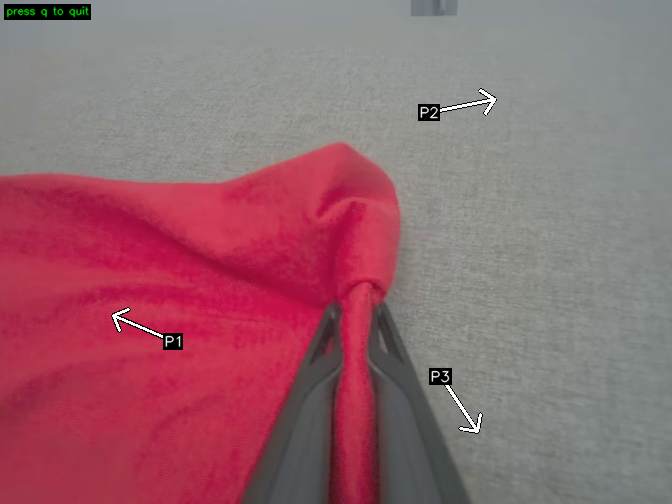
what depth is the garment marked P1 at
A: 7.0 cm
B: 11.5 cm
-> B: 11.5 cm
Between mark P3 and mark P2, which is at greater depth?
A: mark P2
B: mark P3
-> A: mark P2
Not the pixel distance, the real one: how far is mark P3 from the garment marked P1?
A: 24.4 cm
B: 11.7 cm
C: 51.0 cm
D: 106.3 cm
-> B: 11.7 cm
